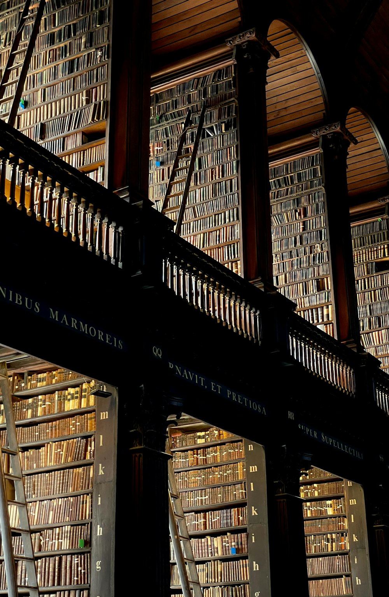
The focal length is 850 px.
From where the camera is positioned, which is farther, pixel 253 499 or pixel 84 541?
pixel 253 499

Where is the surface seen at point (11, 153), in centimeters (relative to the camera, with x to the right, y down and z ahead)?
(-110, -87, 509)

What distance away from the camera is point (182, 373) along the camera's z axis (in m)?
5.76

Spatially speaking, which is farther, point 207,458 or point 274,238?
point 274,238

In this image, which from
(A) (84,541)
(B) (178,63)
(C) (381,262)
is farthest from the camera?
(C) (381,262)

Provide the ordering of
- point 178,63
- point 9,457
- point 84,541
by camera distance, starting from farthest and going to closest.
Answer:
point 178,63 → point 9,457 → point 84,541

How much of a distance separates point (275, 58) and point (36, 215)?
4407 mm

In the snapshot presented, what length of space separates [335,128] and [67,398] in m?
4.82

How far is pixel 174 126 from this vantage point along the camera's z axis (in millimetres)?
8195

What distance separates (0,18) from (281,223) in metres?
3.73

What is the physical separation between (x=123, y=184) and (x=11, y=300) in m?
1.51

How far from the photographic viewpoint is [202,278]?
6.21m

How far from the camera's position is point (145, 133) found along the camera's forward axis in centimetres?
594

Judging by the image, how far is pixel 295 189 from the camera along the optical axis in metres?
9.32

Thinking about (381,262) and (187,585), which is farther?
(381,262)

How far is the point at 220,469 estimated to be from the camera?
275 inches

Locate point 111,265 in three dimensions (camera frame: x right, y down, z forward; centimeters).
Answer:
(-51, -20, 521)

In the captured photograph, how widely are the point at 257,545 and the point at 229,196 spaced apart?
3.04 m

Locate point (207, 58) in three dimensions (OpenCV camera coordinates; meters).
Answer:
(0.12, -2.23, 7.88)

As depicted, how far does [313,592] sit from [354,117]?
18.4 ft

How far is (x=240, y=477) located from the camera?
22.6 ft

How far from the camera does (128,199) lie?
5.59 m

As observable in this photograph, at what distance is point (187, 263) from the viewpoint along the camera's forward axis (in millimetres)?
6047
